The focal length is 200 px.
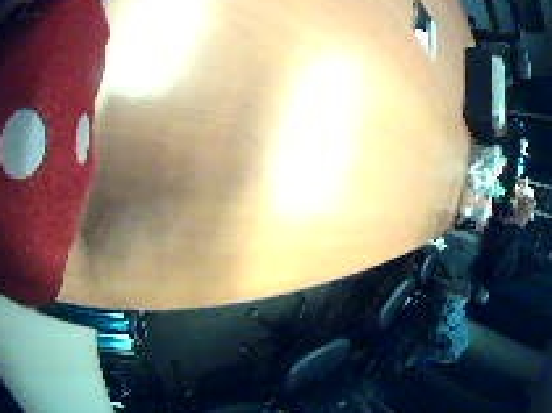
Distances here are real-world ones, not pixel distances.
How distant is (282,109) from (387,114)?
0.241 metres

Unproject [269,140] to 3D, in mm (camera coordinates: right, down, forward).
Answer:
(-9, -81, 235)

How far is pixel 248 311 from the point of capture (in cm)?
134.5

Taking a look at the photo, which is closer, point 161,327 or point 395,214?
point 395,214

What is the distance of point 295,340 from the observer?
1.590m

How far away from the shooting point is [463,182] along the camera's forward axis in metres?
0.821

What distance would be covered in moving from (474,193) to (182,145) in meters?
1.319

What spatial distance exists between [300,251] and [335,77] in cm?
27.9

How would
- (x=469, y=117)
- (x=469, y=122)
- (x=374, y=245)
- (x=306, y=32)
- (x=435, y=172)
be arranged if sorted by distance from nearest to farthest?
(x=306, y=32) < (x=374, y=245) < (x=435, y=172) < (x=469, y=117) < (x=469, y=122)

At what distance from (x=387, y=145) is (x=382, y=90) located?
0.371ft

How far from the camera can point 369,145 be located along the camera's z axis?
1.059 feet

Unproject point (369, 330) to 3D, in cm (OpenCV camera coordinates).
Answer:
(96.2, 137.0, 178.7)

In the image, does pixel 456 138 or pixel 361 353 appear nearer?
pixel 456 138

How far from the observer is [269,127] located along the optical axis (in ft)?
0.753

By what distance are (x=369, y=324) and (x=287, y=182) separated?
230.3cm

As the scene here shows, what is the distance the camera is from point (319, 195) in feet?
0.988

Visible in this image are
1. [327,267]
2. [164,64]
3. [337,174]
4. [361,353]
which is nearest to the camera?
[164,64]

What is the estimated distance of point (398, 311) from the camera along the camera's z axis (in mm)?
1501

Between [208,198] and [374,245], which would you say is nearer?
[208,198]

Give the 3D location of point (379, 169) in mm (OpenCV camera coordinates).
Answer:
(210, -73, 358)

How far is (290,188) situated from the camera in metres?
0.271

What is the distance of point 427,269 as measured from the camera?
1635 mm

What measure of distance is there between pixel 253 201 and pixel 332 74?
216mm
